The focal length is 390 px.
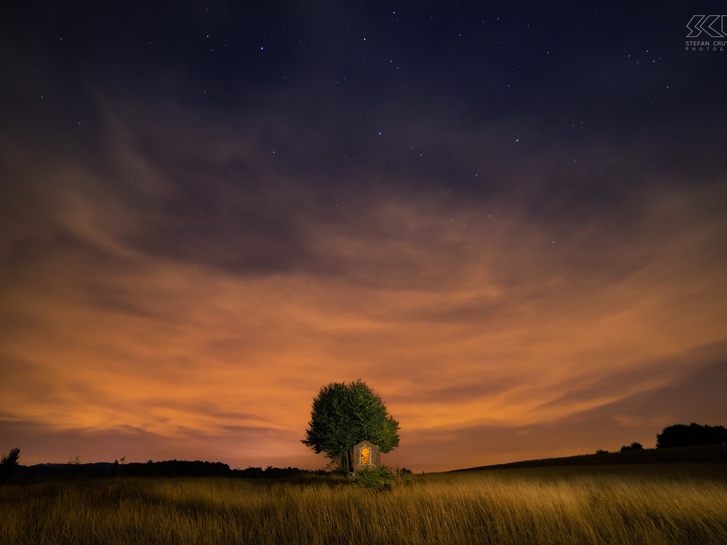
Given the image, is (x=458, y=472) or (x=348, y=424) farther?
(x=458, y=472)

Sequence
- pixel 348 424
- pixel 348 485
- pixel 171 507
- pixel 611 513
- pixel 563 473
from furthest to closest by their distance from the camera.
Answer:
pixel 348 424, pixel 563 473, pixel 348 485, pixel 171 507, pixel 611 513

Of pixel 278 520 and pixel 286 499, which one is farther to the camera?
pixel 286 499

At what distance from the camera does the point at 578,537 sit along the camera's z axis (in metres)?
9.11

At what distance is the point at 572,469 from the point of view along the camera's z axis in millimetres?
44016

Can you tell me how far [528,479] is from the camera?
2784 cm

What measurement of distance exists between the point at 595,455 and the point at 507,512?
64.5 m

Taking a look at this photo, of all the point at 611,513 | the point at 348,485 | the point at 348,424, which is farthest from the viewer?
the point at 348,424

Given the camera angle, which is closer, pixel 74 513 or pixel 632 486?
pixel 74 513

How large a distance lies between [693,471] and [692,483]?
17.5 metres

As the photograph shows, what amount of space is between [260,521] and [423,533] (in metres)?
5.03

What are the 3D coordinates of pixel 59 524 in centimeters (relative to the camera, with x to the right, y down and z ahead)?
(-849, 718, 1070)

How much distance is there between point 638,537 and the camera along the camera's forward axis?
360 inches

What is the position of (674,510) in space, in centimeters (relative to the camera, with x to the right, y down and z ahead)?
(902, 706, 1114)

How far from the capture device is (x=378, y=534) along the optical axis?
9310 mm

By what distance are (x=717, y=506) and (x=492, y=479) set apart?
14.4 m

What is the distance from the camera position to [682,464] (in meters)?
38.4

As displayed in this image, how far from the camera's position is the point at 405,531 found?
9.71 metres

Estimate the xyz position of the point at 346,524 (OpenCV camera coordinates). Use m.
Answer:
(-0.48, 7.12, 10.60)

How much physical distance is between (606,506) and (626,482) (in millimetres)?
10872

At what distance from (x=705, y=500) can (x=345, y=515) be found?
37.3 feet

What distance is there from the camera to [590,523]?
9869 millimetres

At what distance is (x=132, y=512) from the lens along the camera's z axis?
12.3 metres
